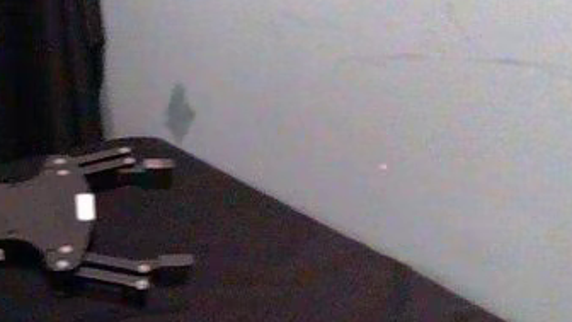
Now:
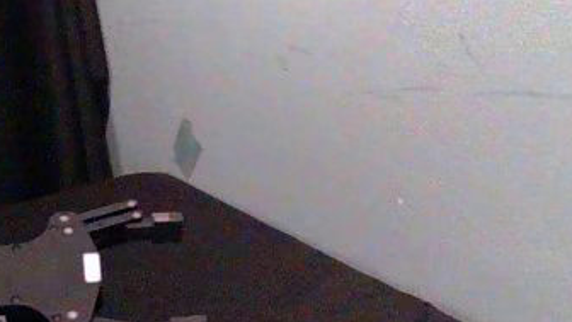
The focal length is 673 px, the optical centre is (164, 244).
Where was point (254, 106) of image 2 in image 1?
[247, 71]
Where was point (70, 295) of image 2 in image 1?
[64, 232]
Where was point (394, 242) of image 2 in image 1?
[376, 206]
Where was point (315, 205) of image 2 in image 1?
[302, 169]
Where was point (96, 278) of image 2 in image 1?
[88, 217]
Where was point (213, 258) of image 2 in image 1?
[201, 218]
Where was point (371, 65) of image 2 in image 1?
[362, 32]
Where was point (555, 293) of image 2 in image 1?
[525, 255]
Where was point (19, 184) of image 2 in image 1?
[12, 145]
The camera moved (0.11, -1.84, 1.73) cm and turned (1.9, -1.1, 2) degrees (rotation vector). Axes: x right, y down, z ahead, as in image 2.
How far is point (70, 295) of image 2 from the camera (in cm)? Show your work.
Match in image 1: (64, 232)
Lens distortion: small
With the camera's turn undone = (64, 232) rotated by (-1.9, 1.1, -2) degrees = (77, 258)
Parallax in y = 258 − 295 = -37 px
Pixels from centre = 258 − 244 = 14 px
Depth = (focal length × move down − pixels from centre × move ahead) ÷ parallax = (673 × (-1.84) − 14 × 1.73) ÷ (-37) = (-1238.32 − 24.22) ÷ (-37) = -1262.54 ÷ (-37) = 34.1 cm
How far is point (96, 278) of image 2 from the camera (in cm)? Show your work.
Match in image 1: (88, 217)
Lens distortion: small
With the camera's turn undone = (88, 217) rotated by (-1.9, 1.1, -2) degrees = (101, 242)
Parallax in y = 242 − 278 = -36 px
Pixels from centre = 242 − 244 = -2 px
Depth = (focal length × move down − pixels from centre × move ahead) ÷ parallax = (673 × (-1.84) − (-2) × 1.73) ÷ (-36) = (-1238.32 − (-3.46)) ÷ (-36) = -1234.86 ÷ (-36) = 34.3 cm
